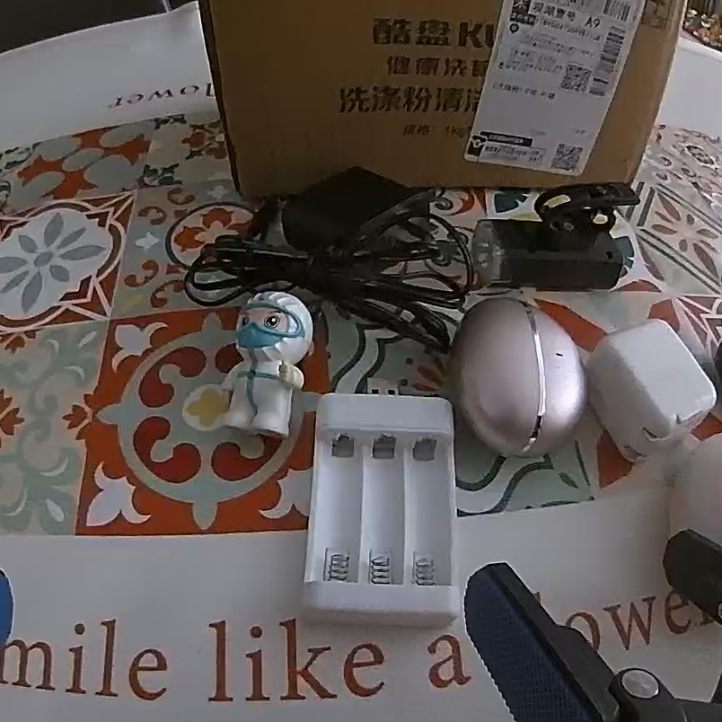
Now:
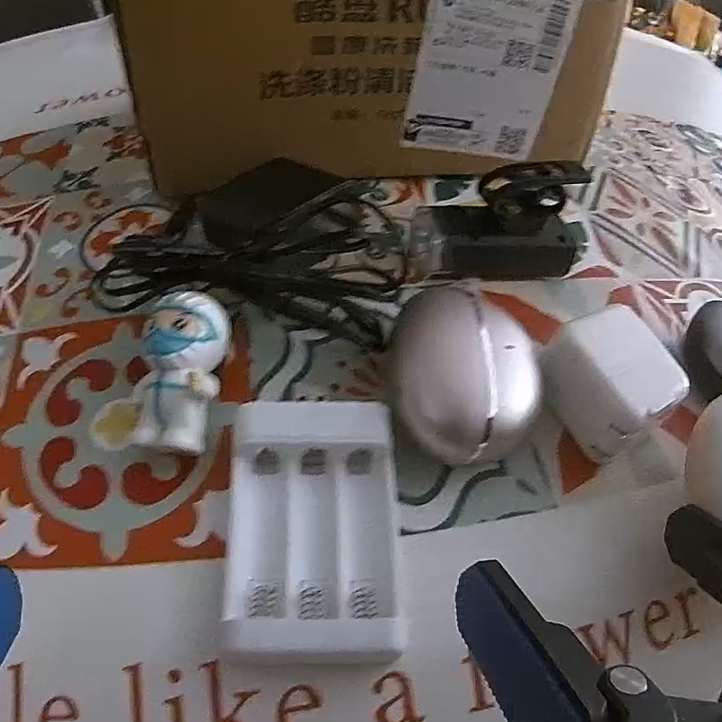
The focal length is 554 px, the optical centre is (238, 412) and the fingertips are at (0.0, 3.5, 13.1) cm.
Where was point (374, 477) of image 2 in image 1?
[437, 463]
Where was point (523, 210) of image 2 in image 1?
[575, 228]
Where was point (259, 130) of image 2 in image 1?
[337, 140]
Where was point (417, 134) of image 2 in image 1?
[481, 149]
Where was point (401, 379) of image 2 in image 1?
[463, 379]
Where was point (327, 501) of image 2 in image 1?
[395, 482]
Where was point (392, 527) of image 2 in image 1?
[451, 508]
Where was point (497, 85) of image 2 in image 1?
[555, 107]
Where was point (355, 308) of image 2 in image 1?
[422, 311]
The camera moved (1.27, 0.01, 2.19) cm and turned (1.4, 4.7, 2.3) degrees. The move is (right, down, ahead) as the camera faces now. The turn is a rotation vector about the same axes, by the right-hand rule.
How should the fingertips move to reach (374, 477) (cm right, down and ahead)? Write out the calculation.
In image 1: (437, 463)
Lens distortion: too large to triangulate
Depth by eye ~ 16.1 cm
Right of the camera = (x - centre x) * depth / focal length = (374 - 238) * 16.1 / 554 = 4.0 cm
Down from the camera = (y - centre y) * depth / focal length = (477 - 412) * 16.1 / 554 = 1.9 cm
From the fingertips = (right, down, depth) - fingertips = (4.0, 1.9, 16.1) - (0.0, 3.5, 13.1) = (4.0, -1.6, 3.0) cm
Between the fingers? no
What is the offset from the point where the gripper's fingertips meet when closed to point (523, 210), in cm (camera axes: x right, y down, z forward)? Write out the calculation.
In image 1: (575, 228)
Lens distortion: too large to triangulate
Depth by eye ~ 19.4 cm
Right of the camera ~ 11.7 cm
Down from the camera ~ -8.3 cm
From the fingertips = (right, down, depth) - fingertips = (11.7, -8.3, 19.4) - (0.0, 3.5, 13.1) = (11.7, -11.8, 6.3) cm
Between the fingers? no
